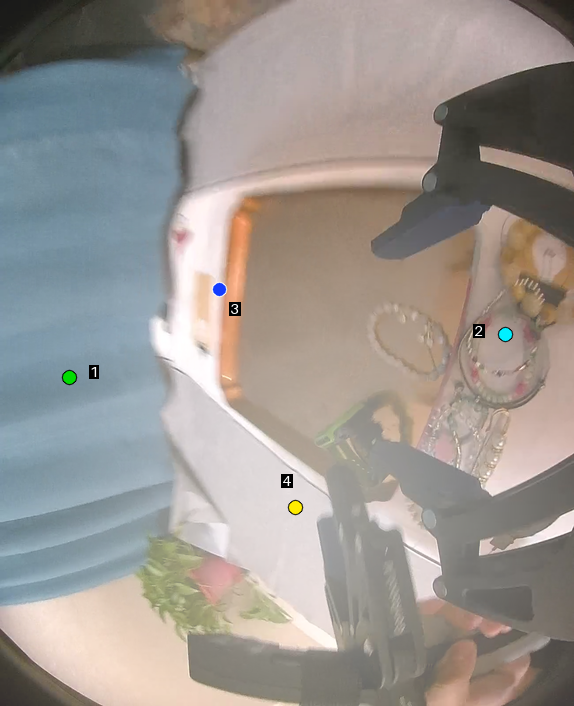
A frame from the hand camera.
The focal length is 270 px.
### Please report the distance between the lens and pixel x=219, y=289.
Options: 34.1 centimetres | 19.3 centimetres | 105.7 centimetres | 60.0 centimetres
34.1 centimetres

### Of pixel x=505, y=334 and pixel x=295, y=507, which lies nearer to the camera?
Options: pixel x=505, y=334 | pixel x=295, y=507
pixel x=505, y=334

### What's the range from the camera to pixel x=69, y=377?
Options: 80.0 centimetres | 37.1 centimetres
37.1 centimetres

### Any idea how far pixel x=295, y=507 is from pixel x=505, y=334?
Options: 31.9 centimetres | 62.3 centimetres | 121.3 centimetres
31.9 centimetres

